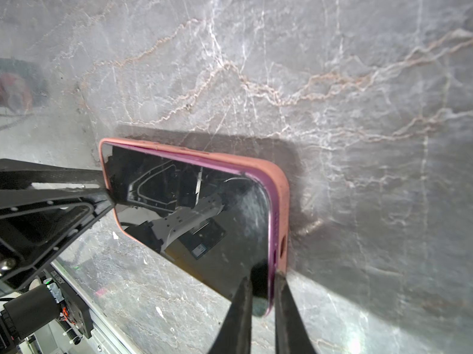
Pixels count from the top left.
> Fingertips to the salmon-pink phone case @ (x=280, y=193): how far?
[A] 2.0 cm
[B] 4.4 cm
[B] 4.4 cm
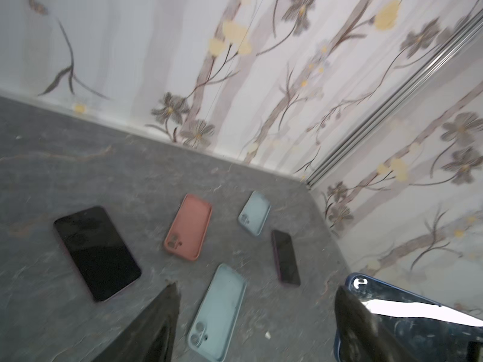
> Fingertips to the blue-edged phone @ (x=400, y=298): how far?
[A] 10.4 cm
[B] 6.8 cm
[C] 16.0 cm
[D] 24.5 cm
[C] 16.0 cm
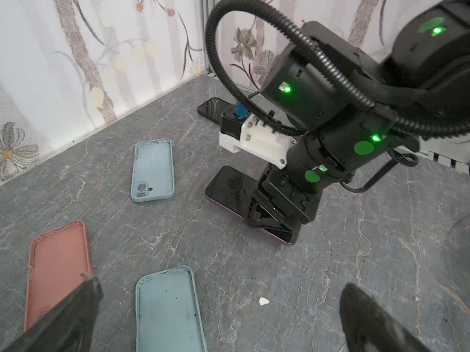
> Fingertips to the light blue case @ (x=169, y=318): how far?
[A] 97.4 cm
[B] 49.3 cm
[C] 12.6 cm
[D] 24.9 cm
[D] 24.9 cm
